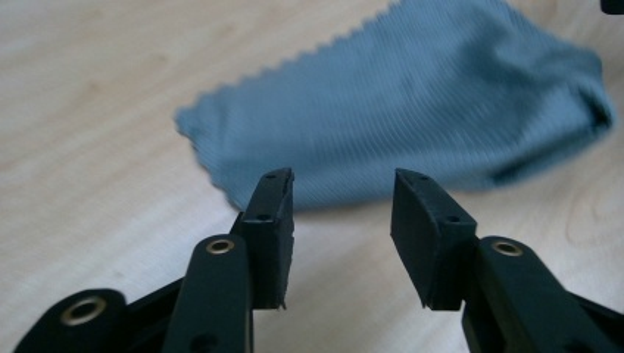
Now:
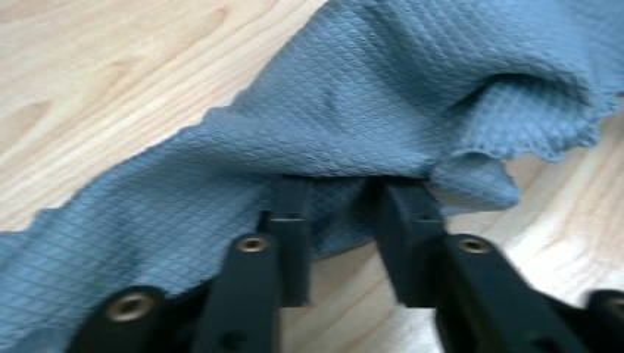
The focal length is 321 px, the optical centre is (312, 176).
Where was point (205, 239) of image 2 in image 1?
[337, 88]
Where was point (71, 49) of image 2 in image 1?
[242, 0]
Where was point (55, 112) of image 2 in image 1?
[239, 30]
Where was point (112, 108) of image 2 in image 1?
[272, 29]
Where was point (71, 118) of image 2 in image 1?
[249, 33]
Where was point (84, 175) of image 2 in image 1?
[262, 59]
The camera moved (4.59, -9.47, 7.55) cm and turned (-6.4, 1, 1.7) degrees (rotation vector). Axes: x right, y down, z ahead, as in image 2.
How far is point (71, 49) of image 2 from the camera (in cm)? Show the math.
Same point in image 1: (242, 0)
Lens distortion: small
With the camera's turn undone = (242, 0) rotated by (6.4, -1, -1.7) degrees = (225, -48)
Shift in x = 225 − 71 = 154 px
Pixels from centre = 225 − 312 = -87 px
Depth = (focal length × move right − pixels from centre × move ahead) / shift = (321 × 4.59 − (-87) × 7.55) / 154 = (1473.39 − (-656.85)) / 154 = 2130.24 / 154 = 13.8 cm
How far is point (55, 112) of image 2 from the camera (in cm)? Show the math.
Same point in image 1: (239, 30)
Lens distortion: small
With the camera's turn undone = (239, 30) rotated by (6.4, -1, -1.7) degrees = (223, -14)
Shift in x = 223 − 55 = 168 px
Pixels from centre = 223 − 312 = -89 px
Depth = (focal length × move right − pixels from centre × move ahead) / shift = (321 × 4.59 − (-89) × 7.55) / 168 = (1473.39 − (-671.95)) / 168 = 2145.34 / 168 = 12.8 cm
